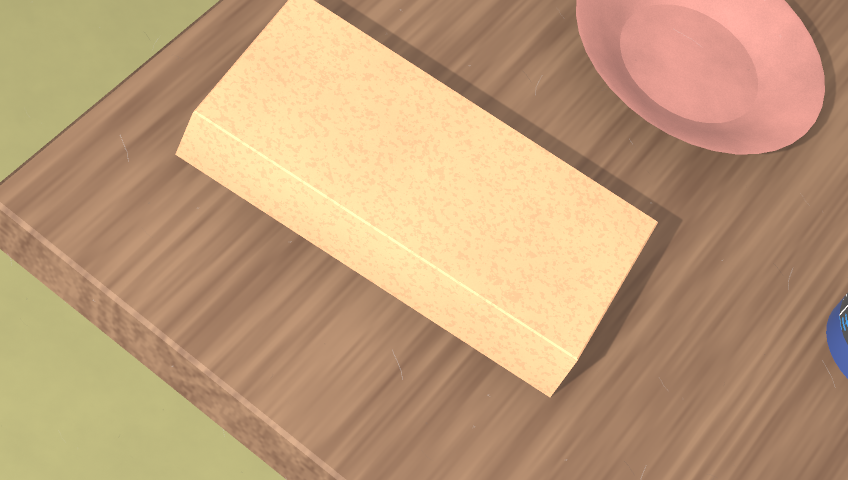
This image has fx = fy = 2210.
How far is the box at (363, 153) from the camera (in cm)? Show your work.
Actual size ≈ 21.7 cm
Edge pixels: (231, 68), (605, 310)
Size in pixels = √((605 - 231)² + (310 - 68)²) = 445 px
Depth = focal length × actual size / size in pixels = 2210 × 21.7 / 445 = 107.8 cm
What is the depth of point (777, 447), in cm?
110.6
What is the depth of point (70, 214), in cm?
104.1
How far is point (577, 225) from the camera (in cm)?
109.7
